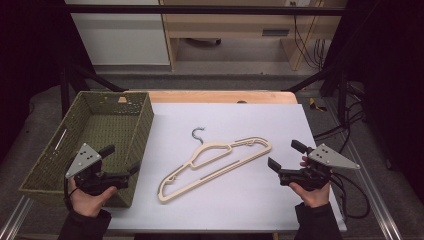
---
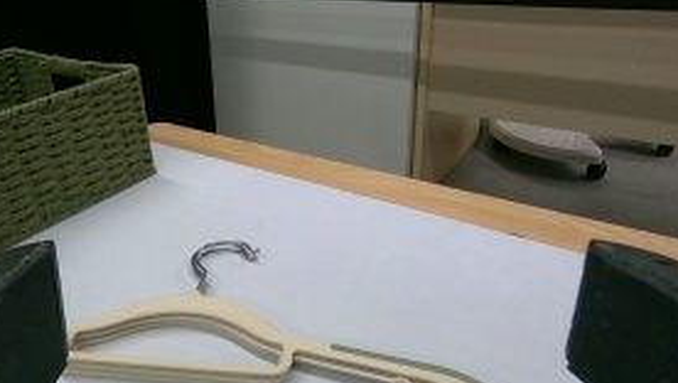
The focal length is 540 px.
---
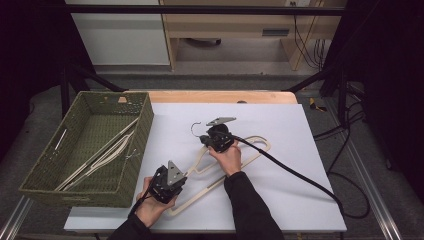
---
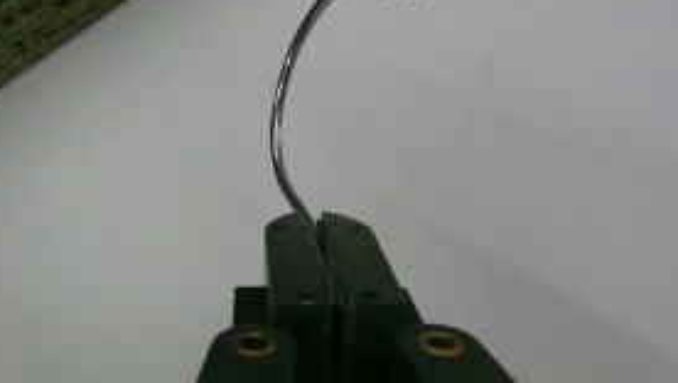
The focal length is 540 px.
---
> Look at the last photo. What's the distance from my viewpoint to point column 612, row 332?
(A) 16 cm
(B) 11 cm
A
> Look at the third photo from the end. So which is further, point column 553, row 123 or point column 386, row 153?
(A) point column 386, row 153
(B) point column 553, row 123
A
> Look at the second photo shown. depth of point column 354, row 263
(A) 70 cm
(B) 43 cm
B
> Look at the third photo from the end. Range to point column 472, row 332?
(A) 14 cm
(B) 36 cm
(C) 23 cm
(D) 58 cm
B
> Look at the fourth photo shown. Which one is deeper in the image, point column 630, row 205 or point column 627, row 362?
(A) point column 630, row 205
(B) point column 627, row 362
A
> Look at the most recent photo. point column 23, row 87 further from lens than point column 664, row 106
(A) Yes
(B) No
A
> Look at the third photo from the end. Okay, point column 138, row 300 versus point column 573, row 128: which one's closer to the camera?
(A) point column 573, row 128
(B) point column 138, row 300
B
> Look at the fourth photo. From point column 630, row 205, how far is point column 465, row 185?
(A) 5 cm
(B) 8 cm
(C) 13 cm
A
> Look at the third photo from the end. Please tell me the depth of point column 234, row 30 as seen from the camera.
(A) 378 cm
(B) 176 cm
B
